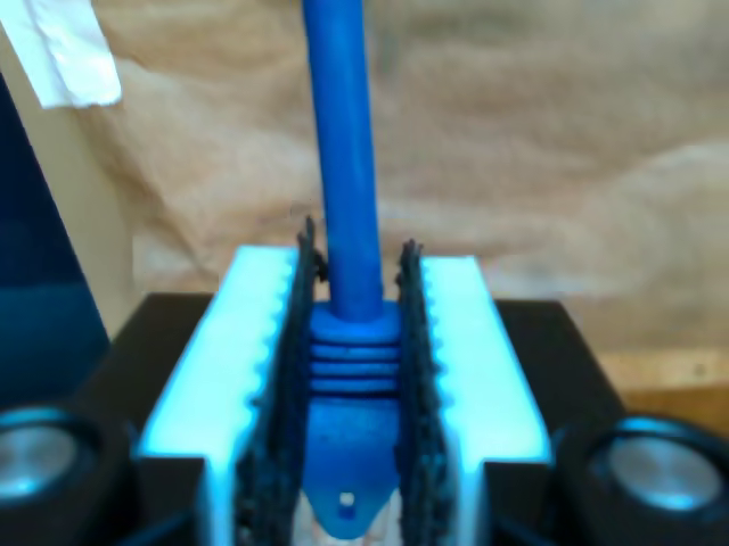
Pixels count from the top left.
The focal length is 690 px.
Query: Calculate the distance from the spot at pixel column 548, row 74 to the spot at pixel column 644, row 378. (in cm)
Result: 24.5
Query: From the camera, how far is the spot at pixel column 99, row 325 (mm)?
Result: 539
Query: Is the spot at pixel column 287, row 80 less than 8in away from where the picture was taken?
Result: No.
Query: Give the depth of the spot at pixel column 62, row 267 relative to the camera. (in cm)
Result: 50.3
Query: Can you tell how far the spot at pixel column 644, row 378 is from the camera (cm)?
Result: 49.7
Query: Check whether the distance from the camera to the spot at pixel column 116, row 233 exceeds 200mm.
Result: Yes.
